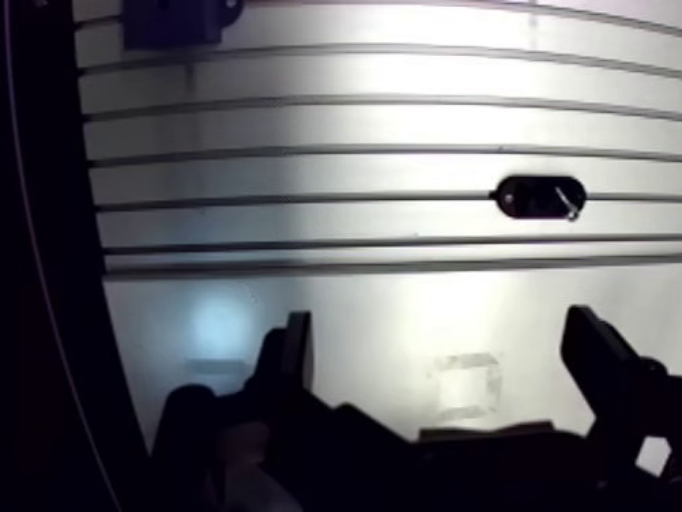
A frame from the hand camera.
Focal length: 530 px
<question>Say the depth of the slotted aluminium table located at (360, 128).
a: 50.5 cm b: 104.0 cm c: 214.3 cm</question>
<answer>a</answer>
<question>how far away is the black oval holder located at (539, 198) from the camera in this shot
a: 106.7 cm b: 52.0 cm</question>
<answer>b</answer>
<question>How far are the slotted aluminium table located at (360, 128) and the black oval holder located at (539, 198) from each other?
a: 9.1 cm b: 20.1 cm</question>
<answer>b</answer>
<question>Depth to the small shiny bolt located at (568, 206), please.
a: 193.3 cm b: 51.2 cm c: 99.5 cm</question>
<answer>b</answer>
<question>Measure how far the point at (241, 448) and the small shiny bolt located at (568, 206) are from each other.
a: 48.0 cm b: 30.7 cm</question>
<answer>a</answer>
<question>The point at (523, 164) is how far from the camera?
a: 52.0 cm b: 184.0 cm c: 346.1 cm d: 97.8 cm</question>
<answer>a</answer>
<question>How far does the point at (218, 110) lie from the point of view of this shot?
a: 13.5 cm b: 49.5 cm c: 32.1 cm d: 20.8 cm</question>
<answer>b</answer>
